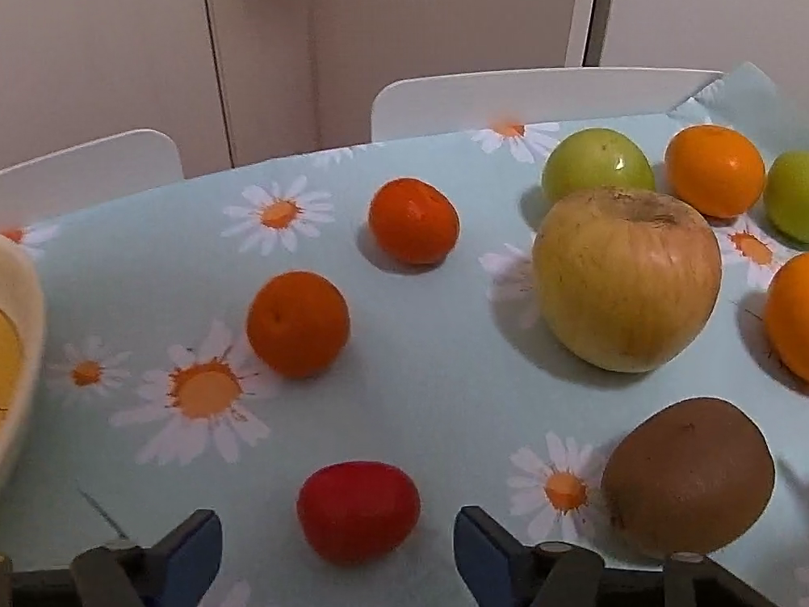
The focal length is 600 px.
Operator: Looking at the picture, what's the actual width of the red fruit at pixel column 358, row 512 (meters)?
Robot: 0.036 m
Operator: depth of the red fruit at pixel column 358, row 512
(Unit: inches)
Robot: 6.5 in
